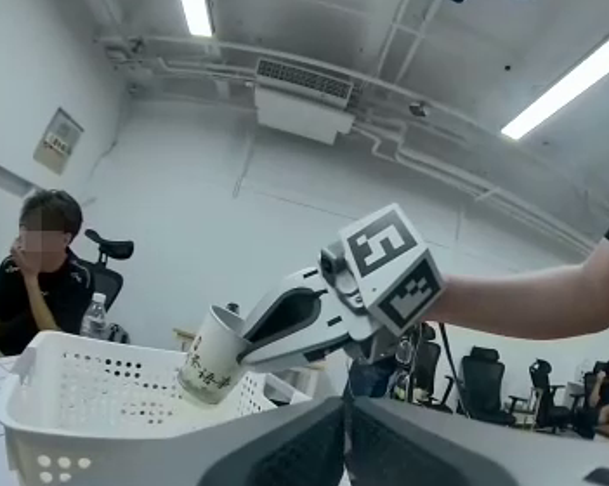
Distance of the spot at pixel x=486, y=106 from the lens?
Roughly 7.7 ft.
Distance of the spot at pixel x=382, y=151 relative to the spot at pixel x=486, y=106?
Roughly 4.3 ft.
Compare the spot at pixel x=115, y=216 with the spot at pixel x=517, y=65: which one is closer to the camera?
The spot at pixel x=517, y=65.
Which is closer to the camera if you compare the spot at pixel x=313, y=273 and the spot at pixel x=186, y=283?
The spot at pixel x=313, y=273.
